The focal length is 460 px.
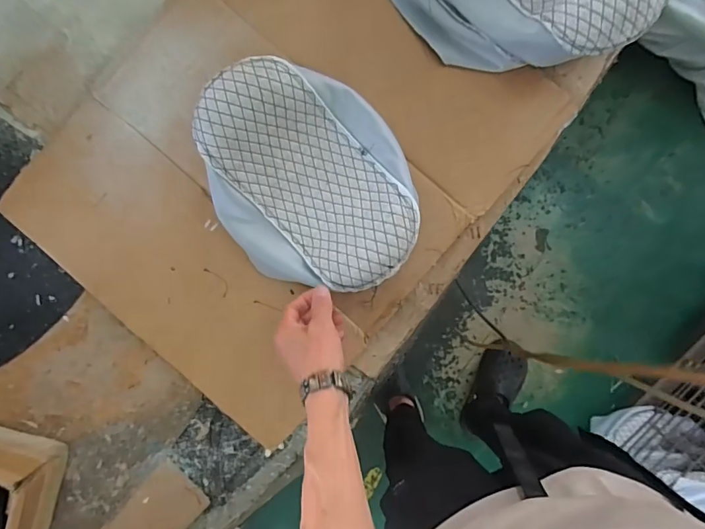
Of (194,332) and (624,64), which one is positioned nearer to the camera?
(194,332)

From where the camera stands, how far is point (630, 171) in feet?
4.516

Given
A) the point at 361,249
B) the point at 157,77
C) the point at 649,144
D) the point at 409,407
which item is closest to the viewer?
the point at 361,249

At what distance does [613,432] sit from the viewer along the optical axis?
116.8 cm

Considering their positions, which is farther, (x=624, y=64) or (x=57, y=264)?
(x=624, y=64)

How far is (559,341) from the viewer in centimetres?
134.8

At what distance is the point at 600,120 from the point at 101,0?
1343 millimetres

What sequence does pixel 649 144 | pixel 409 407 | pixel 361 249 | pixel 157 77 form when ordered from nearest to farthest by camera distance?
pixel 361 249 → pixel 157 77 → pixel 409 407 → pixel 649 144

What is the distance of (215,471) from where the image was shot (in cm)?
60.6

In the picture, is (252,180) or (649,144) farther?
(649,144)

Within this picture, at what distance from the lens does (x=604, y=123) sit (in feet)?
4.601

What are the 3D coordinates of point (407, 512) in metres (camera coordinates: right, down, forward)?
(0.058, 0.267, 0.496)

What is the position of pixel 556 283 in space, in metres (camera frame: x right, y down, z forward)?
(0.594, 0.055, 1.369)

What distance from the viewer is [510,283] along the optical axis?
1.363m

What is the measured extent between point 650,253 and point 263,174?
125.9 cm

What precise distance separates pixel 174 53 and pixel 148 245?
0.867ft

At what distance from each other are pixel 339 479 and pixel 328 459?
0.019 meters

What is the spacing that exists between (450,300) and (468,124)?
0.807m

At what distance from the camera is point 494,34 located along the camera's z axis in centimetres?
56.9

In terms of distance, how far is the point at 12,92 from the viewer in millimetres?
605

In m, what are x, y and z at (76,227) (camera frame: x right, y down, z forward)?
(-0.372, -0.050, 0.599)

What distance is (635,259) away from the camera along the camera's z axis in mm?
1366

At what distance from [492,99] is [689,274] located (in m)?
1.103
